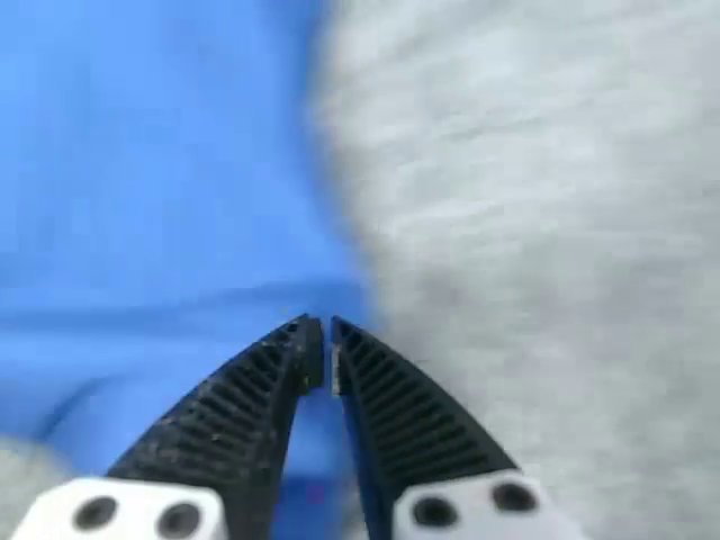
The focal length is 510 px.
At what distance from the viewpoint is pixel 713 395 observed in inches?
6.68

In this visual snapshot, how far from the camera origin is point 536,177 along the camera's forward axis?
0.150 m

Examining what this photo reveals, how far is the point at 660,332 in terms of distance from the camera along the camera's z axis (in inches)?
6.43

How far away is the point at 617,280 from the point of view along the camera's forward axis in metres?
0.158

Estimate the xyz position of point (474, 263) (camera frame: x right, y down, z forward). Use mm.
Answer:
(38, 0, 159)

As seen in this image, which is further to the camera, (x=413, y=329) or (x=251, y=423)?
(x=413, y=329)

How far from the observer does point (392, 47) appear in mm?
141

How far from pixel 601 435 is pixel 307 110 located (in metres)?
0.145

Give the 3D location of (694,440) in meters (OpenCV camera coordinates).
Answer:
(0.117, 0.061, 0.175)

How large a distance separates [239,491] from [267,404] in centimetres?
2.1

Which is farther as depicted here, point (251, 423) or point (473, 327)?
point (473, 327)

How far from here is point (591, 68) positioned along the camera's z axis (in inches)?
5.51

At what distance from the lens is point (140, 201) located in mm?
150

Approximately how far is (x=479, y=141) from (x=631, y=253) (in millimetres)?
58

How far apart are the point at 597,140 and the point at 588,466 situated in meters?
0.112

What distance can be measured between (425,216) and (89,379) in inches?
4.67

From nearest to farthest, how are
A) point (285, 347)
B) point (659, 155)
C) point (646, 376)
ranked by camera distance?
point (285, 347), point (659, 155), point (646, 376)

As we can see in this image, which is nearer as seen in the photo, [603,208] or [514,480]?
[514,480]

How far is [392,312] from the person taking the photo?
165 mm

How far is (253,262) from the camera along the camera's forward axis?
154mm

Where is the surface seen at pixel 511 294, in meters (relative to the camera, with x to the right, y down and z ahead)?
(0.050, 0.009, 0.161)

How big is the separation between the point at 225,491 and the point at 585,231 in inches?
4.90

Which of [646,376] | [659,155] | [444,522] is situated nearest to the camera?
[444,522]
